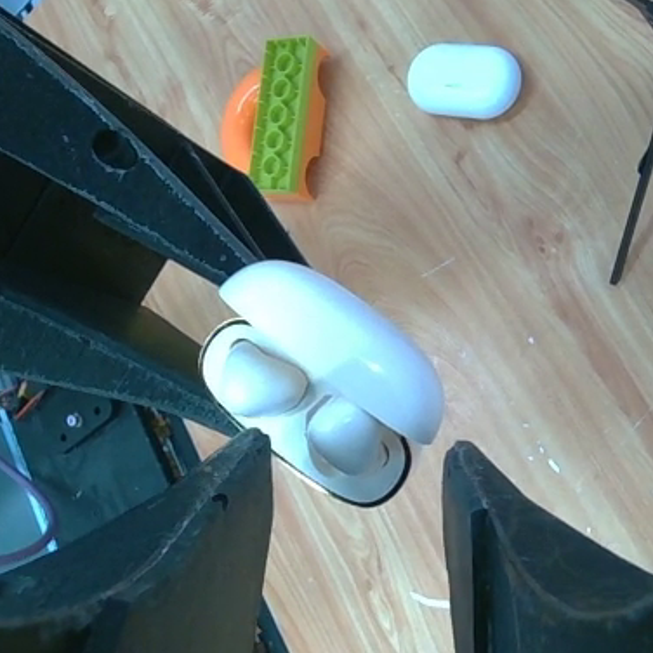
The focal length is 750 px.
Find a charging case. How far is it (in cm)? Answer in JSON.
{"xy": [308, 322], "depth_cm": 14.0}
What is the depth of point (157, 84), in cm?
54.5
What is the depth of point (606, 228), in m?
0.403
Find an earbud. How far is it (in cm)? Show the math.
Position in the image: (261, 382)
Edge pixels: (223, 367), (293, 406)
Apparent span = √((293 − 223)² + (406 − 367)²) = 80 px
Real span ≈ 1.7 cm
Depth = focal length × real span / apparent span = 750 × 1.7 / 80 = 15.9 cm
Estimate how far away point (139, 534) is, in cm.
9.3
